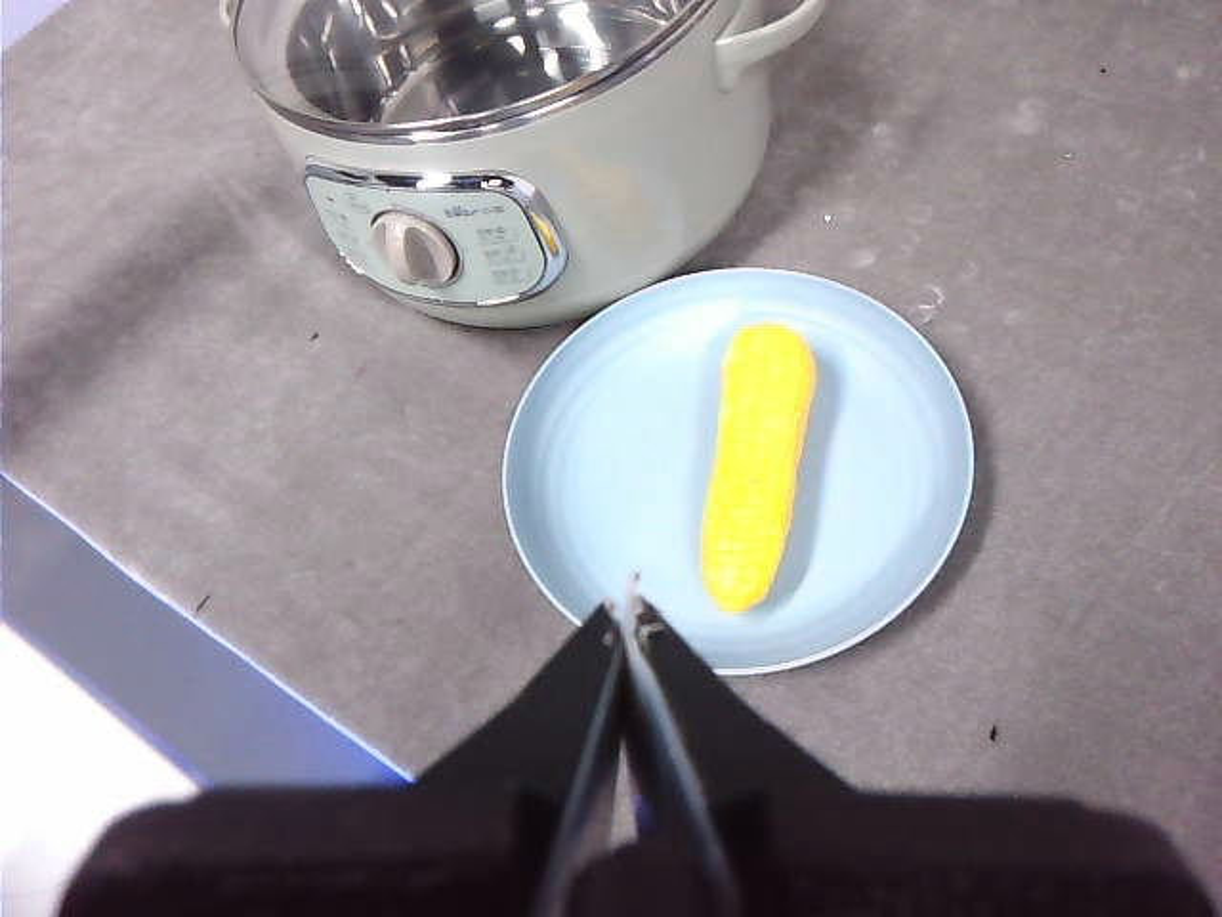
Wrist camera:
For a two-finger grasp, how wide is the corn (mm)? 34
